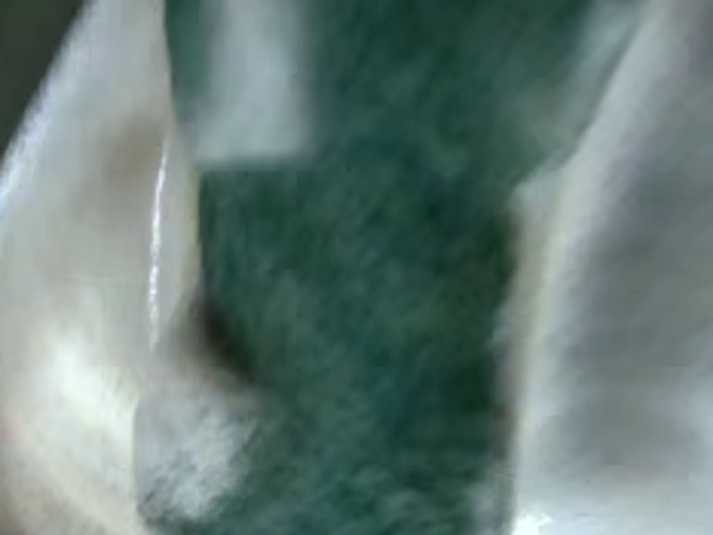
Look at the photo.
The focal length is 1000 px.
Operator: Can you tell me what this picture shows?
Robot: It is a blurry close-up of a dark green, mottled surface between two pale, shiny shapes at the left and right, with a whitish patch near the top.
Operator: Can you tell how far the spot at pixel (x=188, y=93) is from the camera? Report lengths in millimeters.
Robot: 117 mm
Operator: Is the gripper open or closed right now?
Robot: It looks open, with a wide gap between the pale shapes on either side.
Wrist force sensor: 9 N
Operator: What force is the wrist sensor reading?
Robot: 9 N
Operator: Is the separation between the spot at pixel (x=582, y=438) and the camera under 380 mm?
Robot: Yep
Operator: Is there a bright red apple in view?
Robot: No, there isn't.
